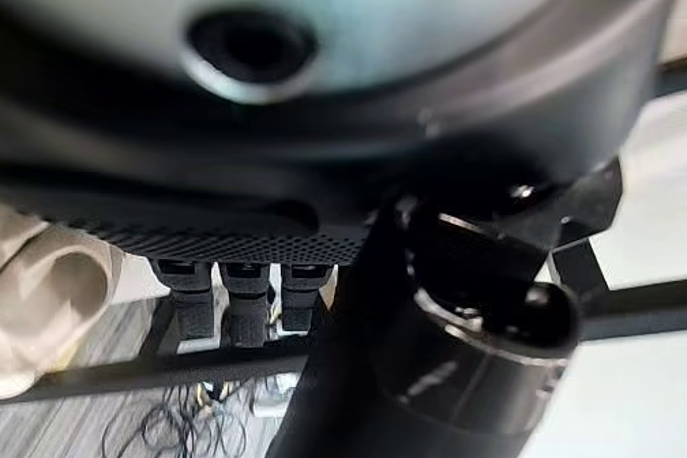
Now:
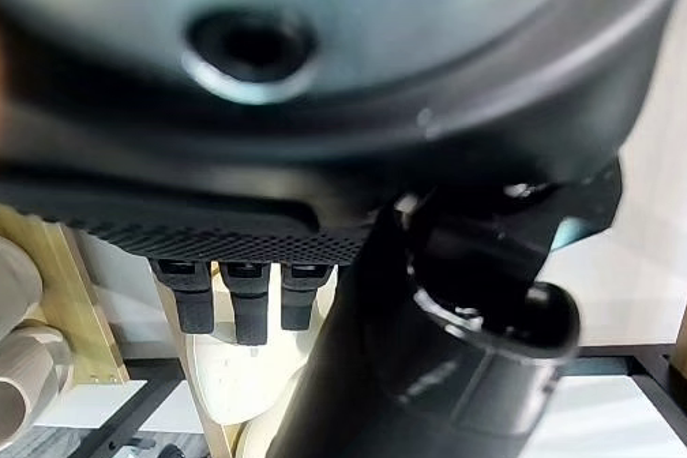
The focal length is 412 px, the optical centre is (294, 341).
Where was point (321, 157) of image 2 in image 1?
on the gripper
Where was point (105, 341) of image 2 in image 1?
hidden
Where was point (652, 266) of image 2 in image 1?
out of view
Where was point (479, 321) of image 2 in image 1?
on the gripper
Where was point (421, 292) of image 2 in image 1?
on the gripper
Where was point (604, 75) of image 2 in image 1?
on the gripper
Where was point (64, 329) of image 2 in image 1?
hidden
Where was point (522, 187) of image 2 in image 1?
on the gripper
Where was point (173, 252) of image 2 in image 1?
on the gripper
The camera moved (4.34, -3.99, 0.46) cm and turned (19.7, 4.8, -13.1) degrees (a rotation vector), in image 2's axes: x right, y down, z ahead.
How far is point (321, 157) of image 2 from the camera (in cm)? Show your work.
Match in image 1: it moves with the camera, so can't triangulate
Depth by eye ≈ 5.0 cm
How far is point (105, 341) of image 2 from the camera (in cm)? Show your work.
Match in image 1: hidden, so can't triangulate
Depth by eye ≈ 53.8 cm
